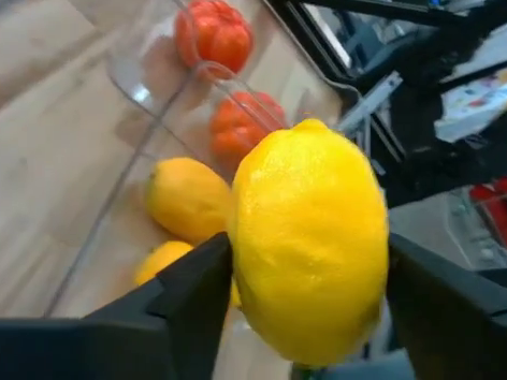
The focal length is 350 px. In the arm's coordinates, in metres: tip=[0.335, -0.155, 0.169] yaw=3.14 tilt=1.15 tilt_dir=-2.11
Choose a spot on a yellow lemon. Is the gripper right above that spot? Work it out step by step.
Yellow lemon: pixel (307, 240)
Going straight down, the gripper lands at: (77, 323)
Error right in the picture ~ -0.021 m, ignoring height (the point only appears right of the landing spot because of the viewpoint)
Error up in the picture ~ -0.008 m, ignoring height (the point only appears above the landing spot because of the viewpoint)
Picture right, in the arm's axes = (cos(yaw), sin(yaw)) = (cos(3.14), sin(3.14)) = (-1.000, 0.002)
Picture up, in the arm's axes = (-sin(yaw), cos(yaw)) = (-0.002, -1.000)
Move = error right * picture right + error up * picture up = -0.021 * (-1.000, 0.002) + (-0.008) * (-0.002, -1.000) = (0.021, 0.008) m
New position = tip + move = (0.335, -0.155) + (0.021, 0.008) = (0.356, -0.147) m
Length of the move = sqrt(0.021**2 + 0.008**2) = 0.022 m
Lined up (within 0.02 m)? 0.022 >= 0.02, so no
